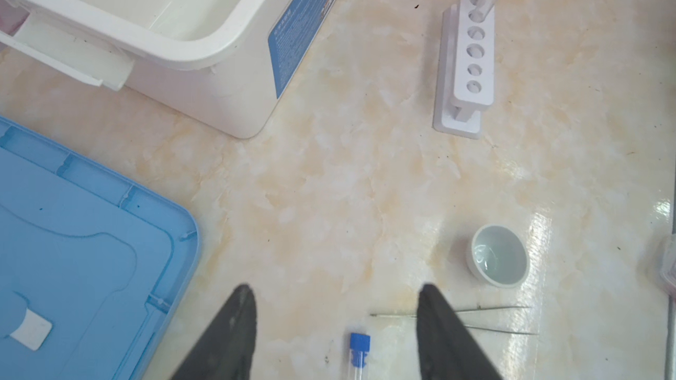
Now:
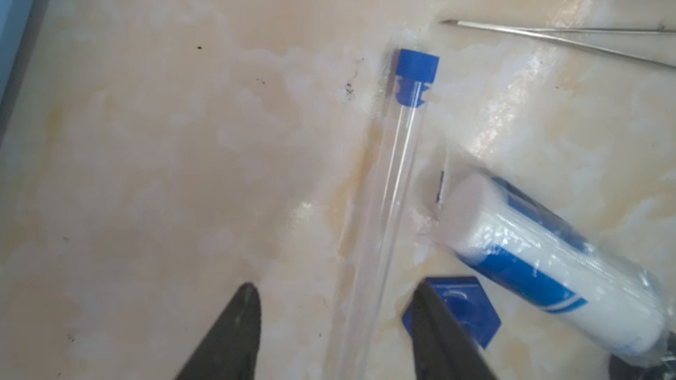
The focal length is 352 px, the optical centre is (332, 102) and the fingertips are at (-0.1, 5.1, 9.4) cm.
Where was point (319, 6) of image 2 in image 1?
[308, 312]
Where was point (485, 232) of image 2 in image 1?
out of view
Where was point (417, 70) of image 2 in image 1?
[360, 344]
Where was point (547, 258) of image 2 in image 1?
out of view
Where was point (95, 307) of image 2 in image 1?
out of view
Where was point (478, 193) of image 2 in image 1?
out of view
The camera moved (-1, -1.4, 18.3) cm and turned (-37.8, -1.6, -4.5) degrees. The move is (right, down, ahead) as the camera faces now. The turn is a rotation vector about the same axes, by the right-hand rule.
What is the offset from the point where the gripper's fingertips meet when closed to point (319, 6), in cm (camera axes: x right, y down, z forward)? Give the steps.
In image 1: (308, 312)
Lens distortion: small, but non-square pixels can throw off triangulation
Estimated depth ≈ 14.5 cm
Right of the camera ≈ -0.5 cm
Down from the camera ≈ -3.7 cm
Offset = (right, down, depth) - fingertips = (-0.5, -3.7, 14.5) - (-0.1, 5.1, 9.4) = (-0.4, -8.8, 5.1) cm
Would the fingertips close on that exact spot? no
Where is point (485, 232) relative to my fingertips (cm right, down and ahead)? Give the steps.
In image 1: out of view, so can't triangulate
Estimated depth ≈ 12.8 cm
Right of the camera ≈ 5.6 cm
Down from the camera ≈ 4.4 cm
Offset = (right, down, depth) - fingertips = (5.6, 4.4, 12.8) - (-0.1, 5.1, 9.4) = (5.7, -0.7, 3.4) cm
Would the fingertips close on that exact spot? no
